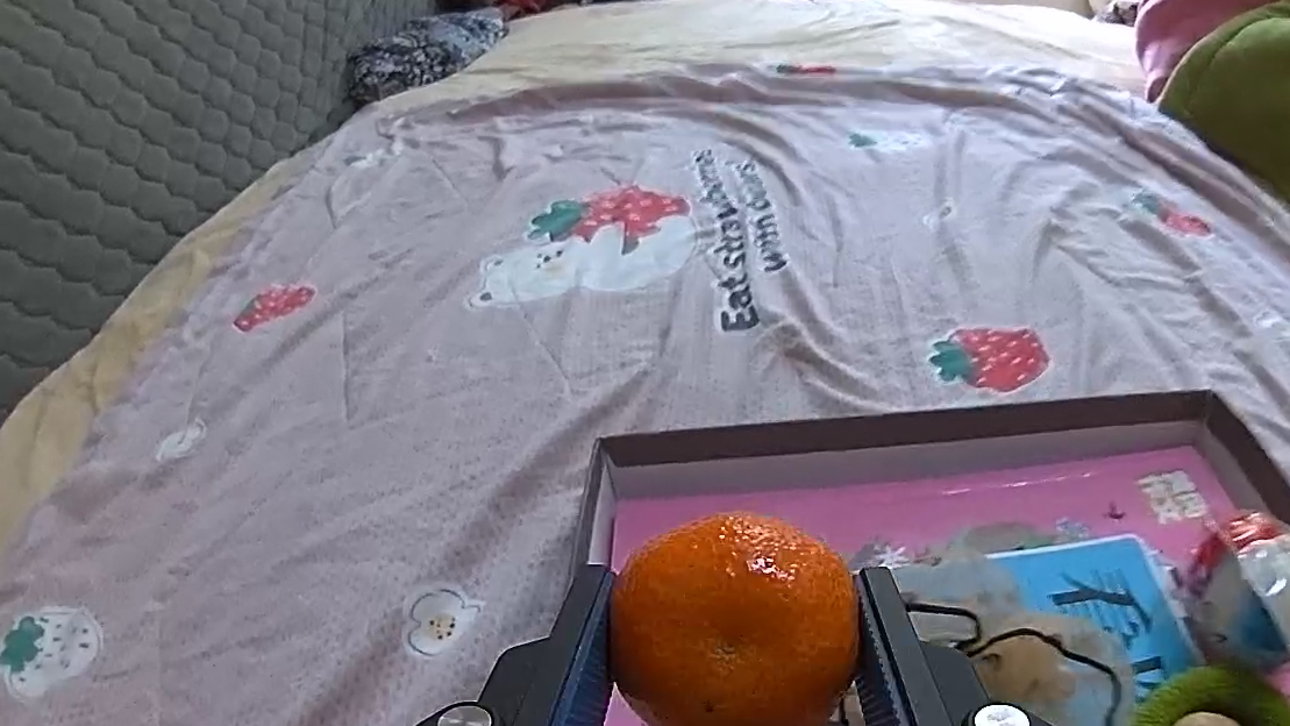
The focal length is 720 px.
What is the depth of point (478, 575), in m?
0.273
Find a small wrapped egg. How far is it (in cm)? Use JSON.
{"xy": [1256, 604], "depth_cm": 18.9}
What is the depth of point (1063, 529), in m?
0.281
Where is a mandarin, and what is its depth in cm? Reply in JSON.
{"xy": [733, 653], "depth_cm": 9.4}
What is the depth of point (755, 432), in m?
0.306
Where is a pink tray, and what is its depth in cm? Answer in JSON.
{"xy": [911, 441], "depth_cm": 31.0}
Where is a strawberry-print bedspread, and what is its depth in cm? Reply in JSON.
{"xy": [521, 348], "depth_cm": 39.4}
